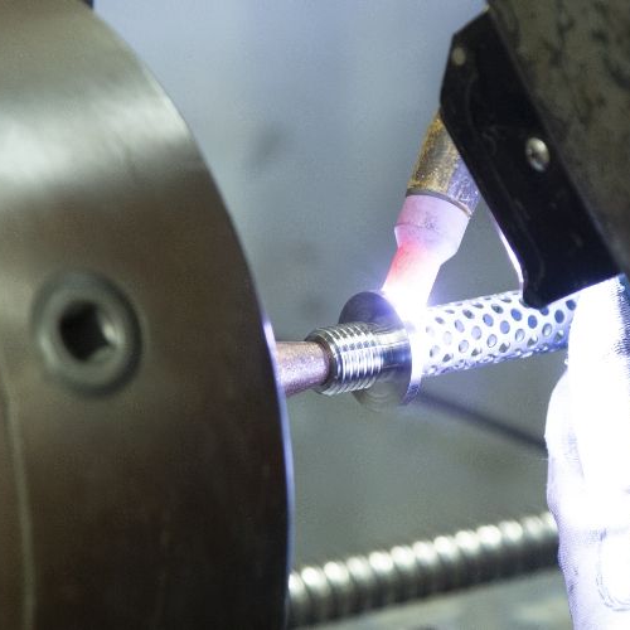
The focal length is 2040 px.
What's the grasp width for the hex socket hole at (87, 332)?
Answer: The hex socket hole at (87, 332) is roughly 4.0 cm across.
